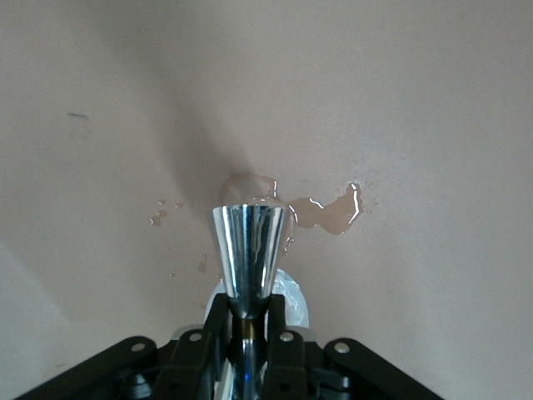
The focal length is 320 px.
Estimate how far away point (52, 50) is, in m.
0.290
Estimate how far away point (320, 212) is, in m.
0.357
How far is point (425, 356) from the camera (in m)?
0.454
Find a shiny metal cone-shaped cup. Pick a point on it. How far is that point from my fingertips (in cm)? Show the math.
Where the fingertips would meet: pixel (248, 325), depth ≈ 16.4 cm
Shiny metal cone-shaped cup: pixel (248, 229), depth ≈ 13.8 cm
Forward = object depth − fingertip depth = 13.8 − 16.4 = -2.6 cm
Right of the fingertips ≈ 0.2 cm
Down from the fingertips ≈ -5.1 cm
Distance = √(forward² + right² + down²) = √((-2.6)² + 0.2² + (-5.1)²) = 5.7 cm
